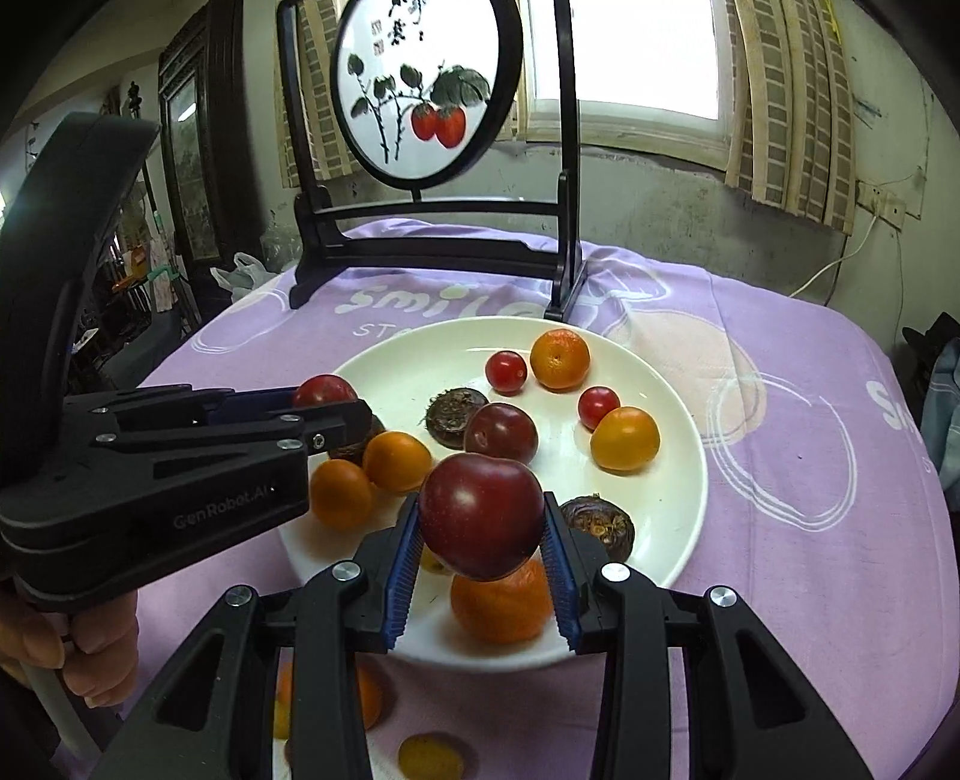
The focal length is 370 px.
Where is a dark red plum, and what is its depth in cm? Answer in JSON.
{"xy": [482, 515], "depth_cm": 9.5}
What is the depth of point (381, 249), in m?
0.424
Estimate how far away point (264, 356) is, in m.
0.347
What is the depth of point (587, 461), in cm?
22.2
